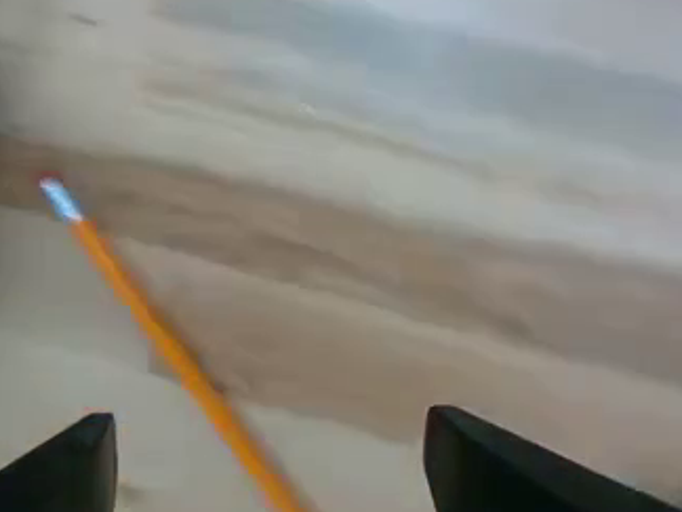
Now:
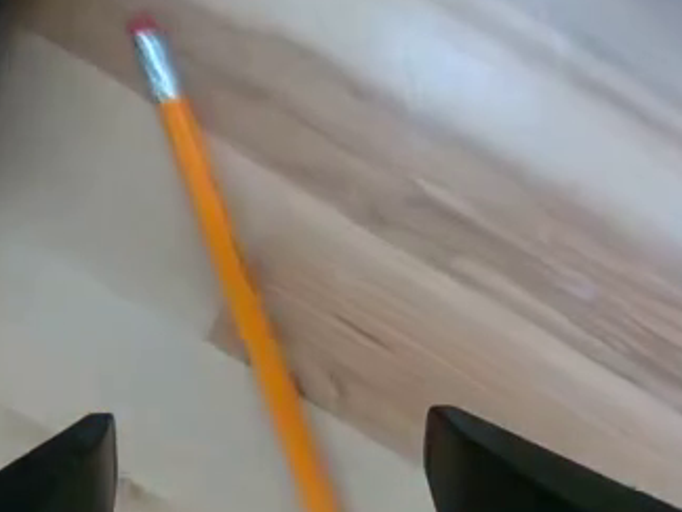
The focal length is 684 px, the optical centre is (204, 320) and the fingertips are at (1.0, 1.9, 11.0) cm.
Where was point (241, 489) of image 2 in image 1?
[200, 469]
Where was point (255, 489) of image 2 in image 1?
[210, 467]
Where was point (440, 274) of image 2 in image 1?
[293, 286]
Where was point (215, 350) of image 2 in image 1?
[155, 378]
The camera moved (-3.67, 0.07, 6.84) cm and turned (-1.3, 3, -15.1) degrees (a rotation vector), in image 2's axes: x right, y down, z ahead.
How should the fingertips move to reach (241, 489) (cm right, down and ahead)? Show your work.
In image 1: (200, 469)
Lens distortion: small
Without the rotation = (200, 469) rotated by (1.3, -3, 15.1) degrees = (128, 443)
Parallax in x = 128 − 241 = -113 px
Pixels from centre = 128 − 204 = -76 px
Depth = (focal length × move right − pixels from centre × move ahead) ÷ parallax = (684 × (-3.67) − (-76) × 6.84) ÷ (-113) = (-2510.28 − (-519.84)) ÷ (-113) = -1990.44 ÷ (-113) = 17.6 cm
Right of the camera = (x − centre x) × depth ÷ focal length = (241 − 204) × 17.6 ÷ 684 = 1.0 cm
Down from the camera = (y − centre y) × depth ÷ focal length = (489 − 320) × 17.6 ÷ 684 = 4.3 cm
Offset = (right, down, depth) − fingertips = (1.0, 4.3, 17.6) − (1.0, 1.9, 11.0) = (0.0, 2.4, 6.6) cm
Between the fingers? no
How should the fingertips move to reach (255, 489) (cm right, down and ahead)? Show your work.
In image 1: (210, 467)
Lens distortion: small
Without the rotation = (210, 467) rotated by (1.3, -3, 15.1) degrees = (138, 443)
Parallax in x = 138 − 255 = -117 px
Pixels from centre = 138 − 204 = -66 px
Depth = (focal length × move right − pixels from centre × move ahead) ÷ parallax = (684 × (-3.67) − (-66) × 6.84) ÷ (-117) = (-2510.28 − (-451.44)) ÷ (-117) = -2058.84 ÷ (-117) = 17.6 cm
Right of the camera = (x − centre x) × depth ÷ focal length = (255 − 204) × 17.6 ÷ 684 = 1.3 cm
Down from the camera = (y − centre y) × depth ÷ focal length = (489 − 320) × 17.6 ÷ 684 = 4.3 cm
Offset = (right, down, depth) − fingertips = (1.3, 4.3, 17.6) − (1.0, 1.9, 11.0) = (0.3, 2.4, 6.6) cm
Between the fingers? no
